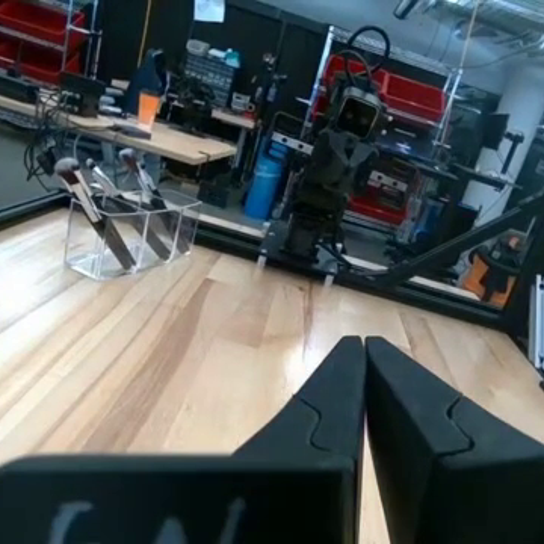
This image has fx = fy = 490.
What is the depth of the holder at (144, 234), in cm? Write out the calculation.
Actual size: about 9.6 cm
Edges: (128, 194), (138, 272)
Size in pixels = sqrt((138 - 128)^2 + (272 - 194)^2) = 79 px
Depth = focal length * actual size / size in pixels = 490 * 9.6 / 79 = 59.5 cm
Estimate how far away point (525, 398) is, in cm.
59.4
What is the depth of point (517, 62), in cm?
410.3
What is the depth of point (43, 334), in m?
0.421
